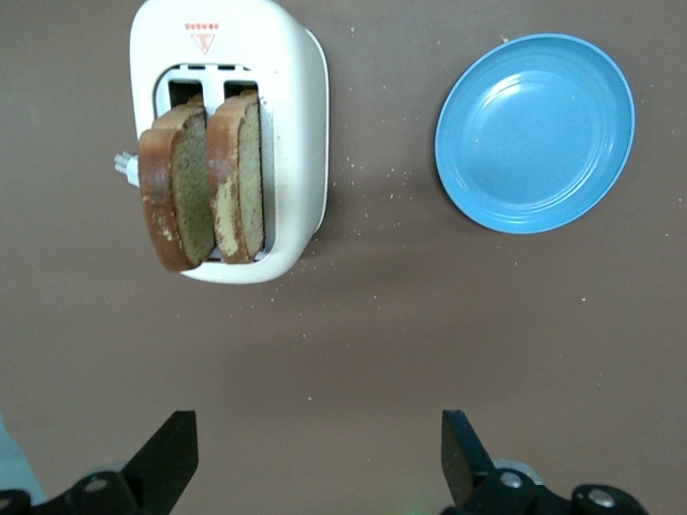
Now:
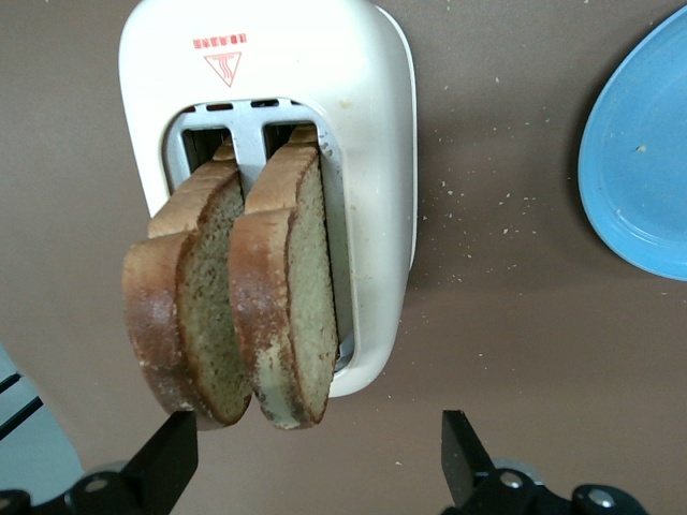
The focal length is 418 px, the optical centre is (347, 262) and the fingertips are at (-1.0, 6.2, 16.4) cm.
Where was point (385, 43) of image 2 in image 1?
[303, 44]
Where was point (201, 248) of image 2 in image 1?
[183, 142]
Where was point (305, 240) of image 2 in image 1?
[248, 142]
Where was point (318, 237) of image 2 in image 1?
[255, 152]
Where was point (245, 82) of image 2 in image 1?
[215, 52]
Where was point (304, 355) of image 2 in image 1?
[244, 208]
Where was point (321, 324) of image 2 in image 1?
[254, 207]
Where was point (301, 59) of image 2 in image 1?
[251, 42]
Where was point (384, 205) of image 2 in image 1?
[299, 138]
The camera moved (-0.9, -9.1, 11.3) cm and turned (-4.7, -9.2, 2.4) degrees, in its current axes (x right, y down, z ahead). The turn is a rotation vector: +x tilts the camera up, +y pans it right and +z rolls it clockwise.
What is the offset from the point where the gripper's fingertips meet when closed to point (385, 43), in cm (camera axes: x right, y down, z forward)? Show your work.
In image 1: (303, 44)
Lens distortion: small
With the camera's turn undone = (303, 44) rotated by (4.7, 9.2, -2.4) degrees = (360, 1)
Parallax in y = 1 − 43 = -42 px
Pixels from centre = 1 − 262 = -261 px
Depth = (focal length × move down − pixels from centre × move ahead) ÷ parallax = (418 × (-9.1) − (-261) × 11.3) ÷ (-42) = (-3803.8 − (-2949.3)) ÷ (-42) = -854.5 ÷ (-42) = 20.3 cm
Right of the camera = (x − centre x) × depth ÷ focal length = (385 − 347) × 20.3 ÷ 418 = 1.8 cm
Down from the camera = (y − centre y) × depth ÷ focal length = (43 − 262) × 20.3 ÷ 418 = -10.6 cm
Offset = (right, down, depth) − fingertips = (1.8, -10.6, 20.3) − (-1.0, 6.2, 16.4) = (2.8, -16.8, 3.9) cm
Is that point where the fingertips would close? no
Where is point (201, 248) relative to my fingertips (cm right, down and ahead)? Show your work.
In image 1: (183, 142)
Lens distortion: small
With the camera's turn undone = (183, 142) rotated by (4.7, 9.2, -2.4) degrees = (248, 116)
Parallax in y = 116 − 248 = -132 px
Pixels from centre = 116 − 262 = -146 px
Depth = (focal length × move down − pixels from centre × move ahead) ÷ parallax = (418 × (-9.1) − (-146) × 11.3) ÷ (-132) = (-3803.8 − (-1649.8)) ÷ (-132) = -2154 ÷ (-132) = 16.3 cm
Right of the camera = (x − centre x) × depth ÷ focal length = (201 − 347) × 16.3 ÷ 418 = -5.7 cm
Down from the camera = (y − centre y) × depth ÷ focal length = (248 − 262) × 16.3 ÷ 418 = -0.5 cm
Offset = (right, down, depth) − fingertips = (-5.7, -0.5, 16.3) − (-1.0, 6.2, 16.4) = (-4.7, -6.7, -0.1) cm
Is that point where the fingertips would close? no
